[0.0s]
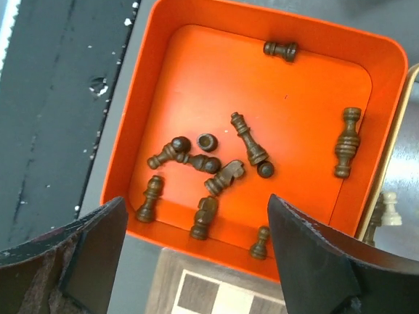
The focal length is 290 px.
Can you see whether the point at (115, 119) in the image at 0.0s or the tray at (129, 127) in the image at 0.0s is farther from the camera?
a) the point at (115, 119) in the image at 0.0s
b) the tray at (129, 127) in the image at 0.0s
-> a
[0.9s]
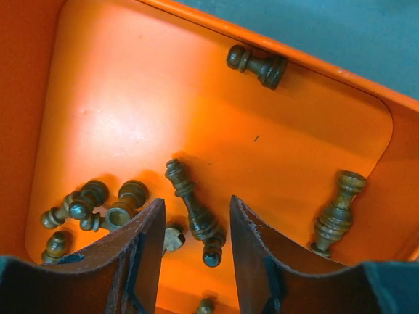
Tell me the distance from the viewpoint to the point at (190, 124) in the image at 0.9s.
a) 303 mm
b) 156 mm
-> b
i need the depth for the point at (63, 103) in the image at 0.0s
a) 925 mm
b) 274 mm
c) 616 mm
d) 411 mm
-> b
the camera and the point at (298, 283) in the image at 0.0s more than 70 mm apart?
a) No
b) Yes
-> b
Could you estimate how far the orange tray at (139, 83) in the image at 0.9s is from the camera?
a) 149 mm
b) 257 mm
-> a
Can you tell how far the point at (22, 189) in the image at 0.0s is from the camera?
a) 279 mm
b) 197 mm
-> a
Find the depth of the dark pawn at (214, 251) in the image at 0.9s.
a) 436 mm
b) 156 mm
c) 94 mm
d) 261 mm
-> b
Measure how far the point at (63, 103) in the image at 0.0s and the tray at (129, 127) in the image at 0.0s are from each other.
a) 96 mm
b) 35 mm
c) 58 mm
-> a
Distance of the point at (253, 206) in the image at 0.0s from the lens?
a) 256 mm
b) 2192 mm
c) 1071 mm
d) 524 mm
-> a
